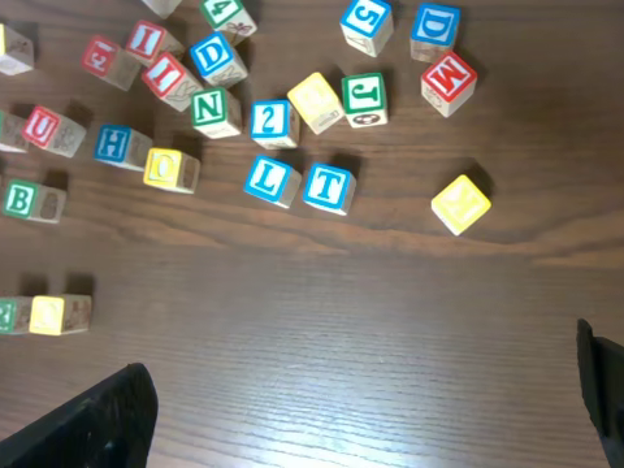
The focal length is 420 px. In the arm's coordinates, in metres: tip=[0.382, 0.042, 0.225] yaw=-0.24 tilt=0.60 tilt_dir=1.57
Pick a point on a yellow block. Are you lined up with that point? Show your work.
Yellow block: at (459, 203)
Where the gripper would land if lowered straight down: (402, 323)
Error right in the image ~ 0.042 m
Error up in the image ~ 0.084 m
Image right, in the arm's axes = (cos(yaw), sin(yaw)) = (cos(-0.24), sin(-0.24)) = (0.971, -0.238)
Image up, in the arm's axes = (-sin(yaw), cos(yaw)) = (0.238, 0.971)
Move = error right * image right + error up * image up = 0.042 * (0.971, -0.238) + 0.084 * (0.238, 0.971) = (0.061, 0.072) m
Target = tip + move = (0.382, 0.042) + (0.061, 0.072) = (0.443, 0.114) m
Length of the move = sqrt(0.061**2 + 0.072**2) = 0.094 m
Lined up (within 0.02 m)? 0.094 >= 0.02, so no
